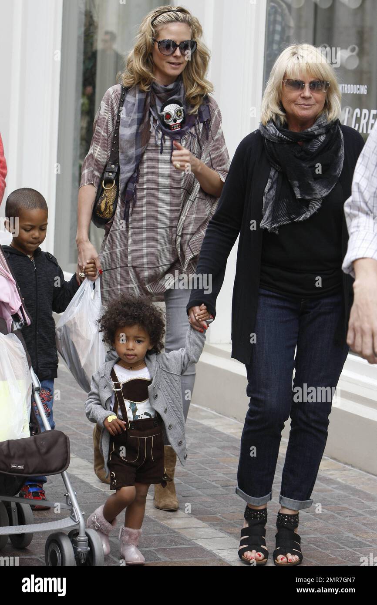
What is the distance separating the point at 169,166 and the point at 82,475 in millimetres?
1817

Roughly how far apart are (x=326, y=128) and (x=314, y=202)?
322mm

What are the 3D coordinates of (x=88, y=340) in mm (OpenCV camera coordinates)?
(-491, 185, 4766)

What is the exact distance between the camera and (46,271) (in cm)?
491

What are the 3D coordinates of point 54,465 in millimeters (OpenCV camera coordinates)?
(-526, 642, 3809)

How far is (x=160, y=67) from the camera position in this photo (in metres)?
4.82

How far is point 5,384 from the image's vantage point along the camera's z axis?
156 inches

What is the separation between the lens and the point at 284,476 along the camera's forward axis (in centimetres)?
432

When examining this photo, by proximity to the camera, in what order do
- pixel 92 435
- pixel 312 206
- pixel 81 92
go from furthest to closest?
1. pixel 81 92
2. pixel 92 435
3. pixel 312 206

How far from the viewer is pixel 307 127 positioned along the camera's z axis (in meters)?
4.12

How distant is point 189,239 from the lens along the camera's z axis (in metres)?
4.92

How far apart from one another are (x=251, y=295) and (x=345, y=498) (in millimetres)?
1730

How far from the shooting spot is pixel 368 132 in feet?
20.7

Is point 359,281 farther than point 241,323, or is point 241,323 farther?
point 241,323

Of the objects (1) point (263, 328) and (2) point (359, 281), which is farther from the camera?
(1) point (263, 328)

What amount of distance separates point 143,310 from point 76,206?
5693 mm

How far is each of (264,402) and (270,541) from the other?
2.68ft

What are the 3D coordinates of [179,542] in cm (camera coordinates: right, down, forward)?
(-4, 111, 448)

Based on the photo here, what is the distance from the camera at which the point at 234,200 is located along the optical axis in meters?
4.24

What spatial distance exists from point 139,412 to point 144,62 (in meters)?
1.81

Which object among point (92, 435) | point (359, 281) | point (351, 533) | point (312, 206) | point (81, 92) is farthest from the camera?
point (81, 92)

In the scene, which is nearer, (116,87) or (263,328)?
(263,328)
